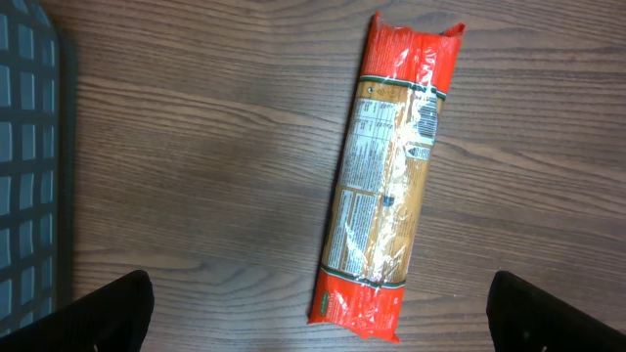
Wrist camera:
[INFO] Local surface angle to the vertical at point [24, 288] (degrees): 11 deg
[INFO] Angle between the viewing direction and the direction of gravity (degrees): 6 deg
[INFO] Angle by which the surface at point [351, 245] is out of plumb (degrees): 71 deg
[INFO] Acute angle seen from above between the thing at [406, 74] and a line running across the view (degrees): 79 deg
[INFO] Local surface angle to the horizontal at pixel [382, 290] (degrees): 8 deg
